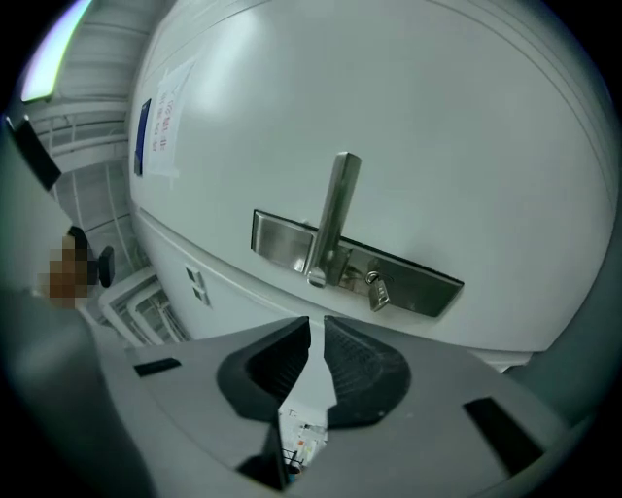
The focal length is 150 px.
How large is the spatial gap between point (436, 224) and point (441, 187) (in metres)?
0.04

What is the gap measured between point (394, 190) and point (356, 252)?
0.273 feet

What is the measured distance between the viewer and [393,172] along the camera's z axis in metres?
0.14

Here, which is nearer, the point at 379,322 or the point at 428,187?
the point at 428,187

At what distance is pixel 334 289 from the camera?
8.53 inches

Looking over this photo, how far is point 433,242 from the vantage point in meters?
0.15

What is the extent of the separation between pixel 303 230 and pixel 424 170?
15.5 cm

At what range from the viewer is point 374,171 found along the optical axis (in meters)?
0.14

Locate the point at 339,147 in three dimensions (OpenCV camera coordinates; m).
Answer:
(0.030, -0.107, 0.140)

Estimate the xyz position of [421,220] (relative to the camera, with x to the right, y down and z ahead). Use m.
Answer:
(0.125, -0.029, 0.143)

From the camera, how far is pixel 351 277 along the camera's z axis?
18.6 centimetres

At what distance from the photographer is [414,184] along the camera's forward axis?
0.432 ft

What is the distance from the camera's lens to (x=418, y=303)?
175 mm

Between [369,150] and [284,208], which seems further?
[284,208]

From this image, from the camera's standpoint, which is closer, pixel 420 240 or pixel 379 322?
pixel 420 240

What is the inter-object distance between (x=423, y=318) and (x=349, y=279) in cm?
15.1

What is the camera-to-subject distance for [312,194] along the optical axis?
0.17m

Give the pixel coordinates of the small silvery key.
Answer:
(376, 293)

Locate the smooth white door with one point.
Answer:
(457, 126)
